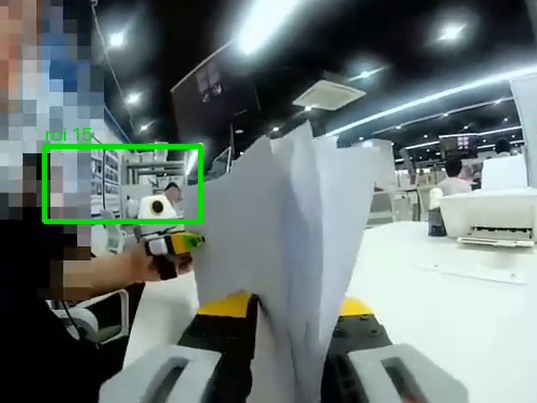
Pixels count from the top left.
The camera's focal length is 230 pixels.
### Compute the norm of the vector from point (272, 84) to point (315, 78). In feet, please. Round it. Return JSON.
{"answer_ft": 2}

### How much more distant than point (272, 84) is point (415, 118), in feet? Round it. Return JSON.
{"answer_ft": 3}

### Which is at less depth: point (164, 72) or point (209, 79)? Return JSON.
{"answer": "point (209, 79)"}

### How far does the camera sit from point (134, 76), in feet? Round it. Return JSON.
{"answer_ft": 8}

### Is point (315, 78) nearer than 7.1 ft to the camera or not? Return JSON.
{"answer": false}

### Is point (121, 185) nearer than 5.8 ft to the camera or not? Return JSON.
{"answer": false}

